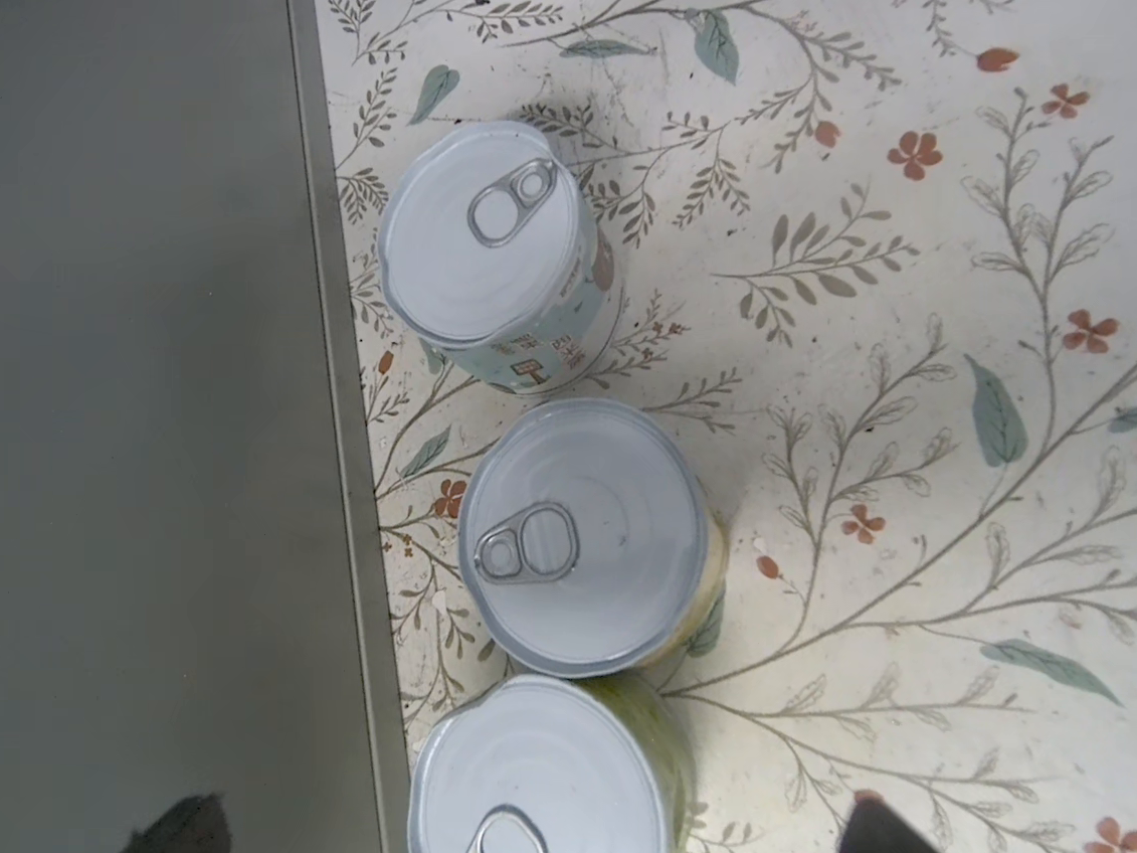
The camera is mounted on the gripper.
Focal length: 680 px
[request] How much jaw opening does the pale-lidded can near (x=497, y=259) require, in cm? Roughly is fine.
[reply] My estimate is 7 centimetres.
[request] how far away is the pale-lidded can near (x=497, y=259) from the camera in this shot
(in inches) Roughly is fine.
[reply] Roughly 9 inches.
